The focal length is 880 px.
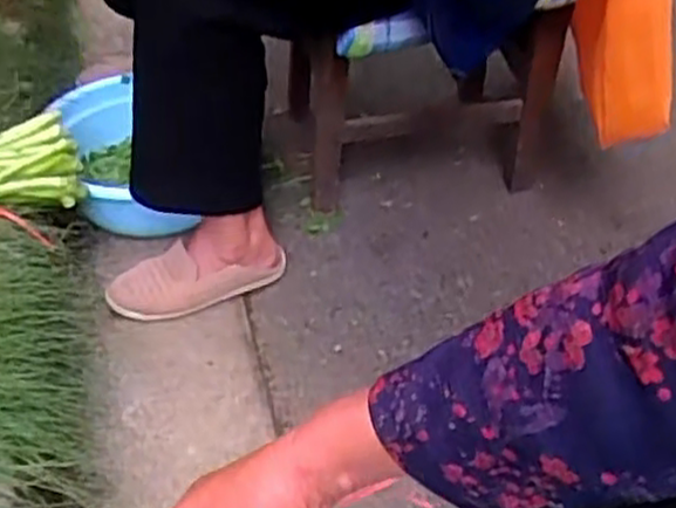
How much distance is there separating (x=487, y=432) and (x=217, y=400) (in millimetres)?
661

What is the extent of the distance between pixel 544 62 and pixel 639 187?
282 millimetres

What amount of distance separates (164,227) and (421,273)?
345 mm

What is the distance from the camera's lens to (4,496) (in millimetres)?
738

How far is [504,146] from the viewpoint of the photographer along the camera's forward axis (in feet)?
4.085

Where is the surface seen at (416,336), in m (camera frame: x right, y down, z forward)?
(0.095, 0.101, 1.071)

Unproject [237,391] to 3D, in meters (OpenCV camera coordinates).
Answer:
(-0.118, 0.161, 1.010)

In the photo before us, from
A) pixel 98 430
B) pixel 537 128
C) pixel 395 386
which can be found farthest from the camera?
pixel 537 128

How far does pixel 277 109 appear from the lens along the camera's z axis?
1395mm

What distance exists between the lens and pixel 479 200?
4.154 ft

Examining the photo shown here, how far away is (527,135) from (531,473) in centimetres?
87.0

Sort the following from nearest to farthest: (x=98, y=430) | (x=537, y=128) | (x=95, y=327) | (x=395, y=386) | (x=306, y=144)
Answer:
(x=395, y=386) < (x=98, y=430) < (x=95, y=327) < (x=537, y=128) < (x=306, y=144)

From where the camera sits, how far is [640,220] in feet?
4.051

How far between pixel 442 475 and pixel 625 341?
10.7 centimetres

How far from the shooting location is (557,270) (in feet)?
3.821

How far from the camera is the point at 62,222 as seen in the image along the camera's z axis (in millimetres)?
1069

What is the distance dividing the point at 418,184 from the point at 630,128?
0.339 m

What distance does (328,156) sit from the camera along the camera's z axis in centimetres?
124.7

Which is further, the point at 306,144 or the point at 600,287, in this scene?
the point at 306,144

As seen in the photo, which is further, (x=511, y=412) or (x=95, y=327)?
(x=95, y=327)

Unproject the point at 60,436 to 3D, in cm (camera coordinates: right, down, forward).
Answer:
(-26.2, 17.2, 80.3)

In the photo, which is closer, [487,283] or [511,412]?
[511,412]

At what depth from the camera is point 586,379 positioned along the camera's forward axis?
0.355 meters
